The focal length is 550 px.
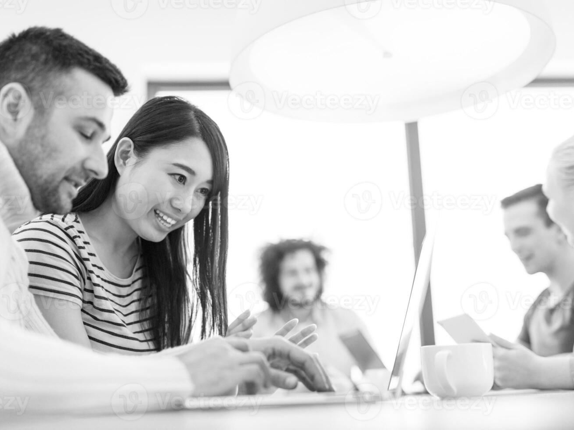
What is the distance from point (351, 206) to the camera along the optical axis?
7.66ft

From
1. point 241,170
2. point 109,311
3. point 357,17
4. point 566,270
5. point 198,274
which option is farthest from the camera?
point 241,170

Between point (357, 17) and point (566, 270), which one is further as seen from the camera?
point (566, 270)

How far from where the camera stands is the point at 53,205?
720mm

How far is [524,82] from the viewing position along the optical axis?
2.28 feet

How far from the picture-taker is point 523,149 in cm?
242

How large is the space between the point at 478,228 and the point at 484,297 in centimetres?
30

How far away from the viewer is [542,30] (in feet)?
2.14

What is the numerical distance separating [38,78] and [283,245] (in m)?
1.74

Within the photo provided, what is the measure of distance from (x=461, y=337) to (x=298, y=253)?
1.54 meters

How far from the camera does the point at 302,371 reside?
760mm

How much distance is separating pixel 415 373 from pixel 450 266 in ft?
1.58

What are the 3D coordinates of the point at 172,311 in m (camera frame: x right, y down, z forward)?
(-0.20, 0.17, 0.96)

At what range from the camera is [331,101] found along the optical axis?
0.78 metres

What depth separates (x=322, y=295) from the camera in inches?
90.6

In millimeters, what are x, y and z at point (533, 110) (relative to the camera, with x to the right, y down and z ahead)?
(1095, -465, 2443)

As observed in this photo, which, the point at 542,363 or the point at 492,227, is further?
the point at 492,227

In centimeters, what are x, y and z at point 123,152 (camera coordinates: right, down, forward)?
(-27, -11, 91)

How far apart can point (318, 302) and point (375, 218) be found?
1.45ft

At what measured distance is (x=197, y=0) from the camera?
2226 millimetres

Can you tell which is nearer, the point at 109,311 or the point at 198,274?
the point at 109,311

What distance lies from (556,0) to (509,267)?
1113 millimetres

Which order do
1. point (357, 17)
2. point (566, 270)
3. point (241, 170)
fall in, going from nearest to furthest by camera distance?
1. point (357, 17)
2. point (566, 270)
3. point (241, 170)
